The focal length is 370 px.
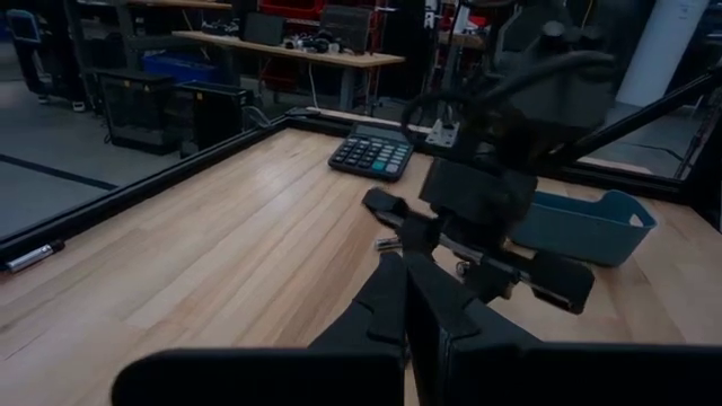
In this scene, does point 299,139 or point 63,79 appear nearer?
point 299,139

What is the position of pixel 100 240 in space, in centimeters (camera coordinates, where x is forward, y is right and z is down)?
(36.4, -26.4, 3.5)

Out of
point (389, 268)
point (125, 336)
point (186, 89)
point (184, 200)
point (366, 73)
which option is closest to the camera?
point (389, 268)

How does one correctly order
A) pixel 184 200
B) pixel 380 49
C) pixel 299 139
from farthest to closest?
1. pixel 380 49
2. pixel 299 139
3. pixel 184 200

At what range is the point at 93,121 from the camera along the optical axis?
3208 millimetres

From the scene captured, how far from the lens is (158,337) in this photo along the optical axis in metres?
0.268

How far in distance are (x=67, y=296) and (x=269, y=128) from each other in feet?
1.502

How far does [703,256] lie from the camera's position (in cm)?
45.0

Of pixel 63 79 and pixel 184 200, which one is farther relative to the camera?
pixel 63 79

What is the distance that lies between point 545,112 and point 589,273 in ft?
0.357

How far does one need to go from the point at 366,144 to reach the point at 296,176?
0.144 m

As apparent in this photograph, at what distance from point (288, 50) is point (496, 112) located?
2.648 m

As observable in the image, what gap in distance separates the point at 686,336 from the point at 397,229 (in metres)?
0.278

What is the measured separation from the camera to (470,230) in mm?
264

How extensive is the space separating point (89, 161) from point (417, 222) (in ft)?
9.634

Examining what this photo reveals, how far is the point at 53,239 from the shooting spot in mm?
349

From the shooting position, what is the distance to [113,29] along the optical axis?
331.8 centimetres

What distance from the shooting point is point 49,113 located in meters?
3.267

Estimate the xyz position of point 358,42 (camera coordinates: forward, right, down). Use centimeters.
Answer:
(280.8, -4.0, -126.3)

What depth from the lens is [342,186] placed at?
1.722 ft

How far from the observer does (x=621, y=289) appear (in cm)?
37.3

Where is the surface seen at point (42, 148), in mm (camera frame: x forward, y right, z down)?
(2607, -2316, -417)

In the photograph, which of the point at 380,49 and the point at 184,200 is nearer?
the point at 184,200
